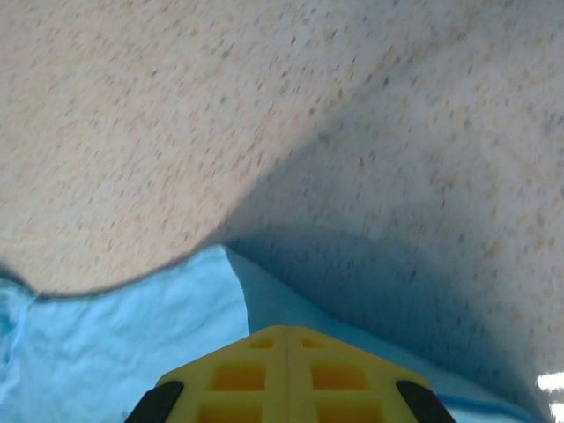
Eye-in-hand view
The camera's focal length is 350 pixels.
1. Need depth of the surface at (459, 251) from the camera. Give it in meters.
Roughly 0.168m from the viewpoint.
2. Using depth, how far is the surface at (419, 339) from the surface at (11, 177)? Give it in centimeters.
I get 36.9cm.
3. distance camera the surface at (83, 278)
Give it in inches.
Roughly 11.6in.
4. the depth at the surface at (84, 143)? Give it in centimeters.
I'd estimate 27.0cm.
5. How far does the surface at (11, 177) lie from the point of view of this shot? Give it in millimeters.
319mm, roughly.
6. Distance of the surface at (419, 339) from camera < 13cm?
nope
